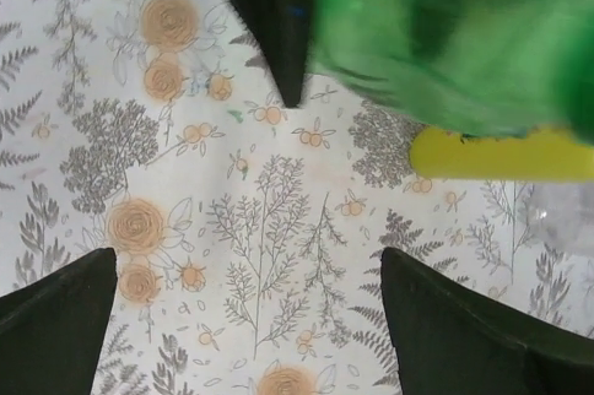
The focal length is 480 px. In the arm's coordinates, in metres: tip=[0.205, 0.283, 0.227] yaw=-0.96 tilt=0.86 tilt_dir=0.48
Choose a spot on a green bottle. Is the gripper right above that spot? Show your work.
Green bottle: at (470, 17)
Going straight down, the gripper lands at: (207, 218)
Offset right in the picture ≈ 0.045 m
Offset up in the picture ≈ 0.061 m
Picture right, in the arm's axes = (cos(yaw), sin(yaw)) = (cos(-0.96), sin(-0.96)) = (0.574, -0.819)
Picture up, in the arm's axes = (-sin(yaw), cos(yaw)) = (0.819, 0.574)
Move = offset right × picture right + offset up × picture up = 0.045 × (0.574, -0.819) + 0.061 × (0.819, 0.574) = (0.076, -0.002) m
Target = tip + move = (0.205, 0.283) + (0.076, -0.002) = (0.281, 0.281) m
Length of the move = √(0.076² + (-0.002)²) = 0.076 m
Lined up (within 0.02 m)? 0.076 ≥ 0.02, so no
